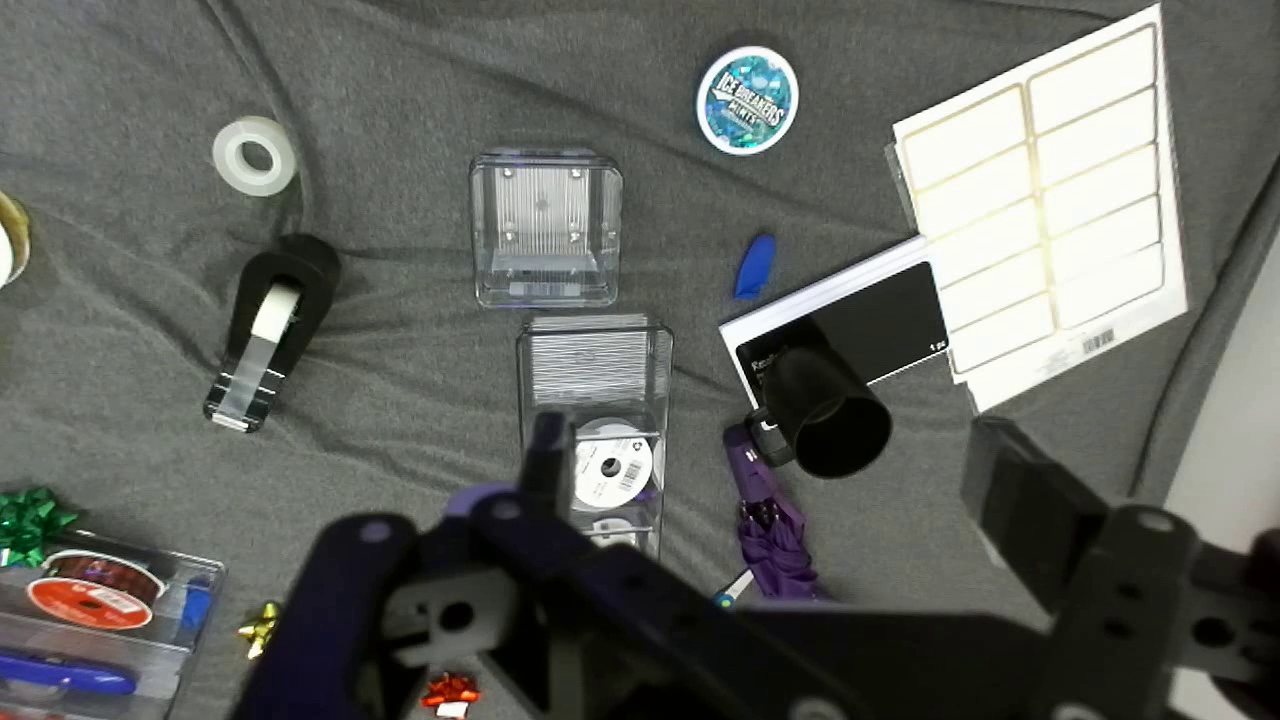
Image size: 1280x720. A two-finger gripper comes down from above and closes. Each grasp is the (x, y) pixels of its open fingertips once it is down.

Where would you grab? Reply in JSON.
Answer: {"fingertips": [[776, 430], [873, 382]]}

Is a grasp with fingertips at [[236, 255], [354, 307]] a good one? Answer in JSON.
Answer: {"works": false, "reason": "off_balance"}

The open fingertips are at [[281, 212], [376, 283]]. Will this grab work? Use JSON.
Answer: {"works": false, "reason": "slips"}

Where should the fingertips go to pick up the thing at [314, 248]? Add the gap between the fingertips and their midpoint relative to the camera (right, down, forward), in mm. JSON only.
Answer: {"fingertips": [[221, 309], [324, 345]], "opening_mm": 77, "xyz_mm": [-287, -28, 574]}

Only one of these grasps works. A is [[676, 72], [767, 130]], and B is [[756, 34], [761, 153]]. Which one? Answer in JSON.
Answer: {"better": "B", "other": "finger_hits_object"}

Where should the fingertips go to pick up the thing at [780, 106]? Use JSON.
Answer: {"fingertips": [[710, 150], [777, 46]]}

